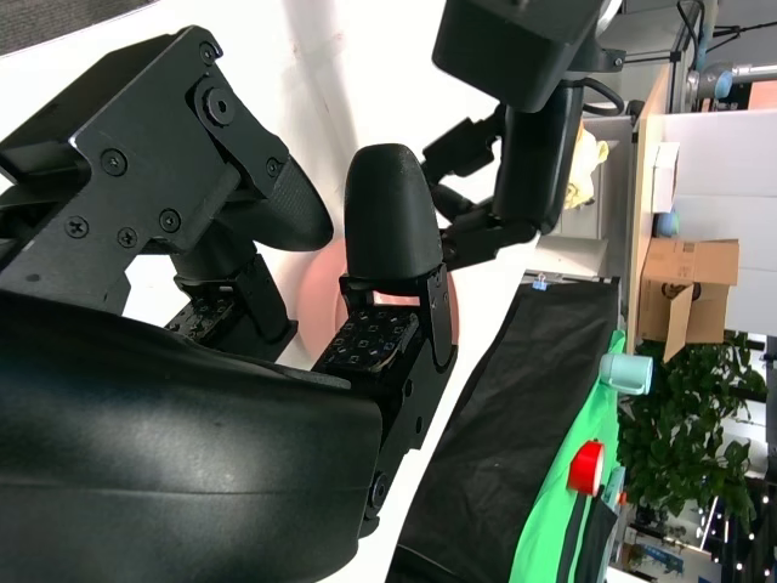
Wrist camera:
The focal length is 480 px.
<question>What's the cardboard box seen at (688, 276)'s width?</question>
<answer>0.32 m.</answer>
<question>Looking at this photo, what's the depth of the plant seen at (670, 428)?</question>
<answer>3.37 m.</answer>
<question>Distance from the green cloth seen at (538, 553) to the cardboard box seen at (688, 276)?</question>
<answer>1.39 m.</answer>
